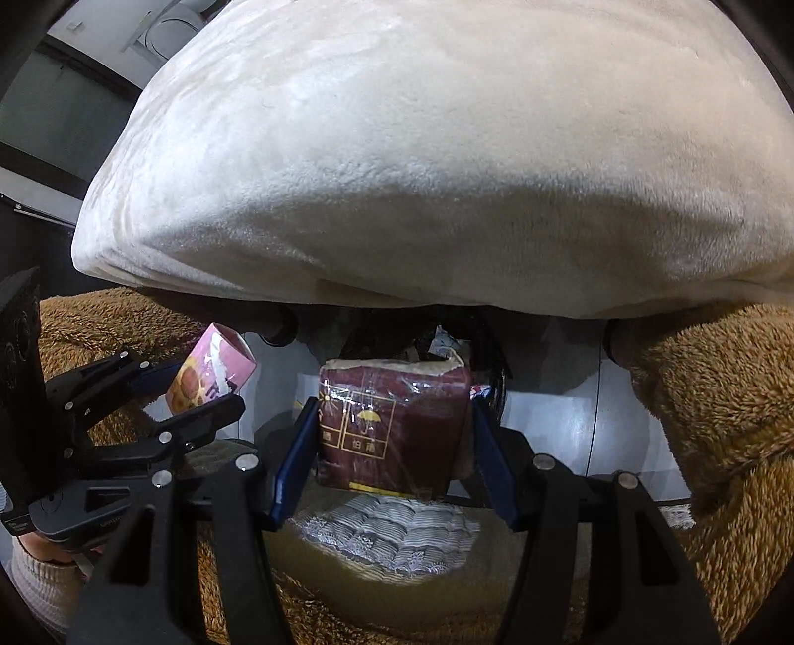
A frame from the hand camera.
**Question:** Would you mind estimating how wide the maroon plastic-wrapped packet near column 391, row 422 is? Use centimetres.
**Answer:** approximately 5.2cm

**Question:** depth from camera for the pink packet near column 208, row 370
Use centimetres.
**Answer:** approximately 14.0cm

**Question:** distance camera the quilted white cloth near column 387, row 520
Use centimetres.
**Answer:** approximately 34.0cm

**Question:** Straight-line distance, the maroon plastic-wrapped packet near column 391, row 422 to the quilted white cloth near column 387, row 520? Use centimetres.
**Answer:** approximately 32.2cm

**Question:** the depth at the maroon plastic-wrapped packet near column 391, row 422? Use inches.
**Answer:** approximately 4.0in

